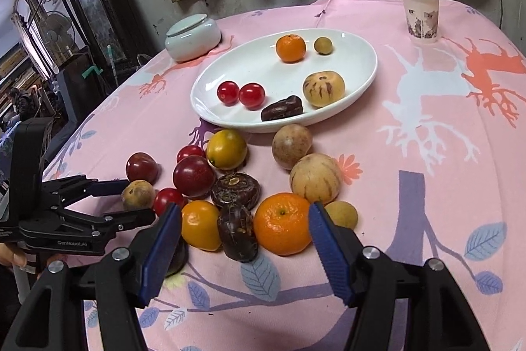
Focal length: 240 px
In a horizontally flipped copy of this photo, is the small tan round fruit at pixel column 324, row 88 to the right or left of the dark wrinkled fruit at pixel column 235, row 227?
left
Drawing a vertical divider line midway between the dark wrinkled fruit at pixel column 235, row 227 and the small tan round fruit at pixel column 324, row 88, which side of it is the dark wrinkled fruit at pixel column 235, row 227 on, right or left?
left
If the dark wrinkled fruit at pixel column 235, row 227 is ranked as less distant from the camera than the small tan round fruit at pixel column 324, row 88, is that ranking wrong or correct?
correct
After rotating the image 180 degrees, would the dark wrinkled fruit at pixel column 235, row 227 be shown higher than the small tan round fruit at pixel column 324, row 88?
yes
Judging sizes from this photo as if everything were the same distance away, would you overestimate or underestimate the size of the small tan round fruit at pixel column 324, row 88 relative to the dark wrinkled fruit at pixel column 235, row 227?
underestimate
